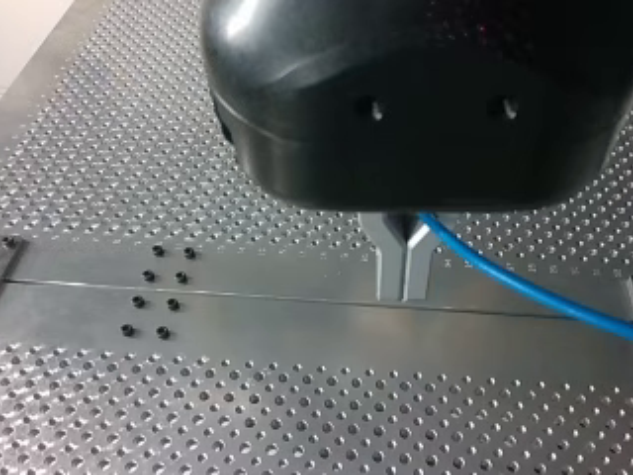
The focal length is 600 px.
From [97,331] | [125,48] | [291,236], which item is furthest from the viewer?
[125,48]

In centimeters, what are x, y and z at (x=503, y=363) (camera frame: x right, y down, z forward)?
(15.7, 10.5, 49.2)

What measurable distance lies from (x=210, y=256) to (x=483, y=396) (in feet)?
0.922

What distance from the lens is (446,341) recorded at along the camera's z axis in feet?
1.666

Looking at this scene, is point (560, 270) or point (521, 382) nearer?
point (521, 382)

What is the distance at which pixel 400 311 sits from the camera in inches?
20.89

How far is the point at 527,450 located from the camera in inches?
17.38

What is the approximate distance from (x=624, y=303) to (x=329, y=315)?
26.8 cm

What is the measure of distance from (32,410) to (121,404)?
0.067 m

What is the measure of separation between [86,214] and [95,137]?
0.404 feet

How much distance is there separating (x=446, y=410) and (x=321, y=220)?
0.232 m

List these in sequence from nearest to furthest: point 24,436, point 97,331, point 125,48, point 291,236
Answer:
1. point 24,436
2. point 97,331
3. point 291,236
4. point 125,48

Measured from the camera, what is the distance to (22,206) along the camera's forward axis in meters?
0.634

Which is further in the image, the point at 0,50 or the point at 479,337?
the point at 0,50

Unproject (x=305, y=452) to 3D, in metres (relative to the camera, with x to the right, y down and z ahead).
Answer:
(-0.008, 0.161, 0.448)

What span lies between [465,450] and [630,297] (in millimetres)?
222

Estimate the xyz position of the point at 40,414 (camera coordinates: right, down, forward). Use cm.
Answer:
(-21.3, 13.7, 47.8)

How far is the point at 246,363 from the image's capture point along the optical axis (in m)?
0.501

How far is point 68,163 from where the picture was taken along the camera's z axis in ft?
2.227

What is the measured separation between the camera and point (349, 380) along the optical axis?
1.594ft

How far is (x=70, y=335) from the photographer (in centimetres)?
52.6

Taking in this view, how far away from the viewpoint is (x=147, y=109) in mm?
741

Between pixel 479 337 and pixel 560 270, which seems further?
pixel 560 270
